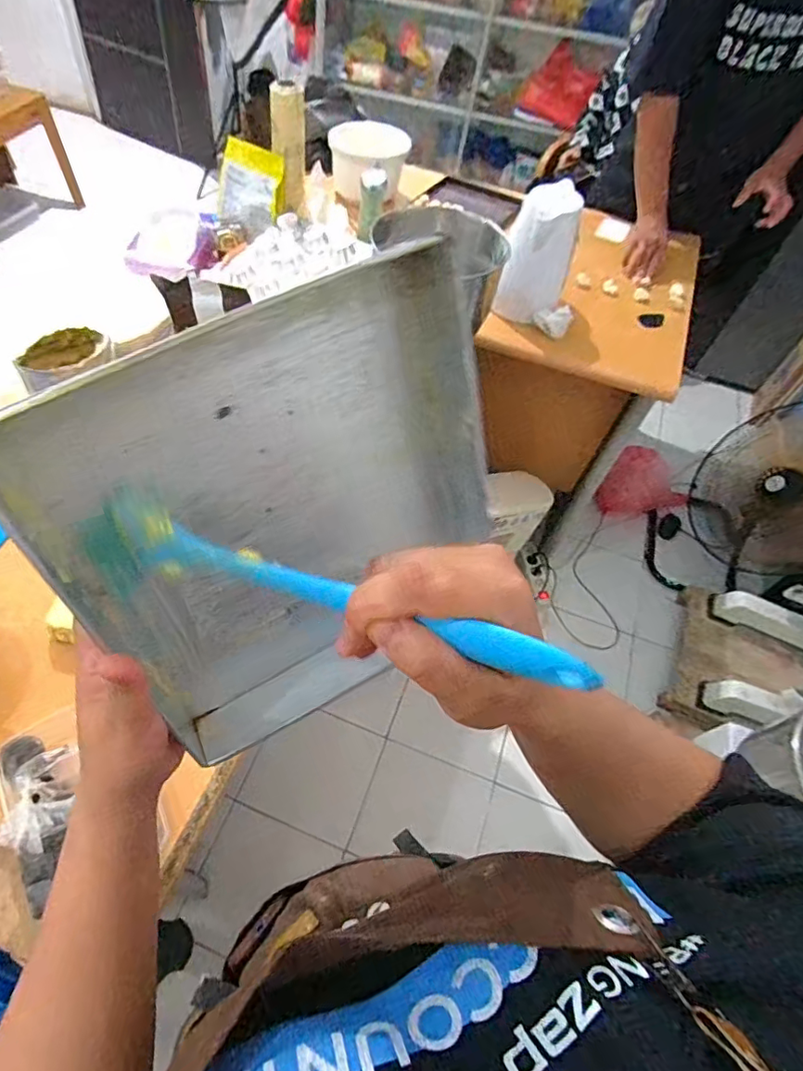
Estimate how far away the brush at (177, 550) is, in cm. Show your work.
Edges: (91, 520), (585, 690)
Real size across the line of sight ≈ 23.6 cm
Size in the image = √((585 - 91)² + (690 - 520)²) = 522 px
Focal length ≈ 530 px
Depth = focal length × real size / size in the image = 530 × 23.6 / 522 = 24.0 cm
